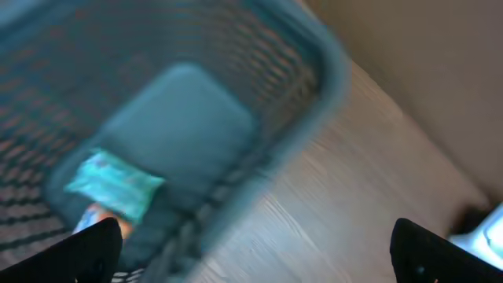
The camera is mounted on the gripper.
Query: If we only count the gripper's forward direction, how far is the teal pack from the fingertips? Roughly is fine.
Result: 11 inches.
